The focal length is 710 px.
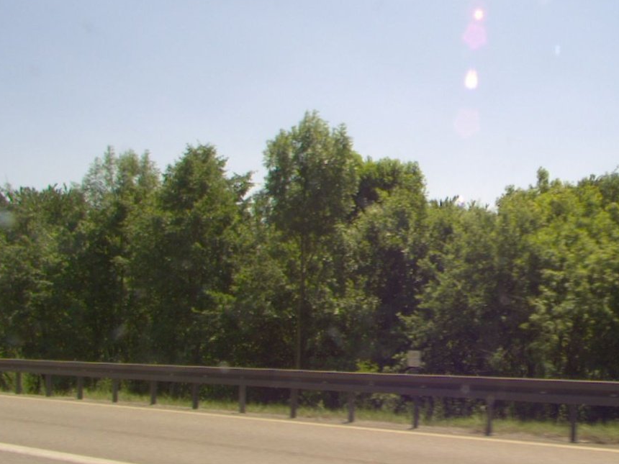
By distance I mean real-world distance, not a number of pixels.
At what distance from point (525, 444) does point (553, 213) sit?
13.3 m

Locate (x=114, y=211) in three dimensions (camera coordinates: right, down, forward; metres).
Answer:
(-7.39, -0.66, 29.64)

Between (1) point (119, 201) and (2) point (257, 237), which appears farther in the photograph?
(1) point (119, 201)

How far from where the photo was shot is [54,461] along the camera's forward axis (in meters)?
8.34

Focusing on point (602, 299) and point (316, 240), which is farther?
point (316, 240)

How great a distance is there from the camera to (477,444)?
28.4 ft

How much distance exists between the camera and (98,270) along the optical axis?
28.9 m

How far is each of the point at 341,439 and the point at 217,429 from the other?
2.17 m

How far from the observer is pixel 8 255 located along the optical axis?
30.5 meters

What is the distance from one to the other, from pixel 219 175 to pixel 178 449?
17983 millimetres

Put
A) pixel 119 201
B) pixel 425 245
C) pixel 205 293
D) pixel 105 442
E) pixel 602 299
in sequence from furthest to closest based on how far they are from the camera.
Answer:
1. pixel 119 201
2. pixel 205 293
3. pixel 425 245
4. pixel 602 299
5. pixel 105 442

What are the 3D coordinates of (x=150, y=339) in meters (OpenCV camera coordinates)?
(-5.13, 3.44, 24.38)

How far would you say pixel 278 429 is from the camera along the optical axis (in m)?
10.5

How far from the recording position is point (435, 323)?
16.9m

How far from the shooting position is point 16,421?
12.2 metres

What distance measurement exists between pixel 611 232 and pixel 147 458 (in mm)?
12184

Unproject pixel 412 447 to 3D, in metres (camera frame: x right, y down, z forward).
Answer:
(1.23, 2.53, 8.38)

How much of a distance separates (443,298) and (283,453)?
382 inches

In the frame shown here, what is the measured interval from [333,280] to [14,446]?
34.8 ft

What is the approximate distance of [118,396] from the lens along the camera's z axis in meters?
16.4

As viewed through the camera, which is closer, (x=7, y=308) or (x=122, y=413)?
(x=122, y=413)

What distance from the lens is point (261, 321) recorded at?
24654 millimetres

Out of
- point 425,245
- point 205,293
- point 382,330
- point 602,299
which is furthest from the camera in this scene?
point 205,293
